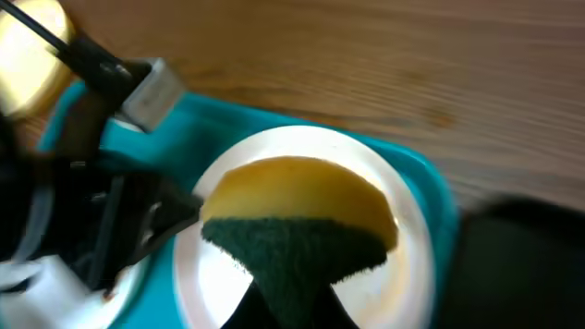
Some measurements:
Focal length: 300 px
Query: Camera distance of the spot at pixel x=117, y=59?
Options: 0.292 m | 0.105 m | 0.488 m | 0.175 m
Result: 0.175 m
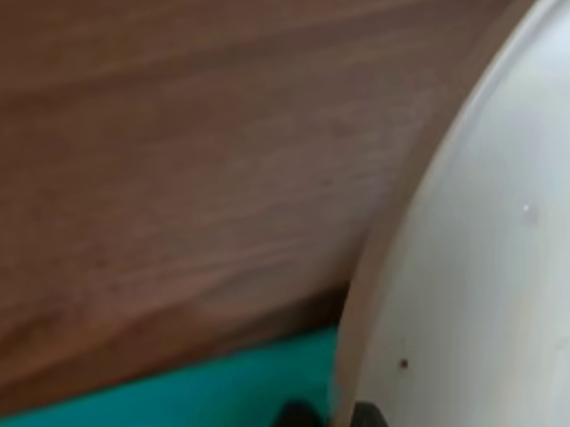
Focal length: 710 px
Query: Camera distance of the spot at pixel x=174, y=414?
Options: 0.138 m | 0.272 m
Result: 0.272 m
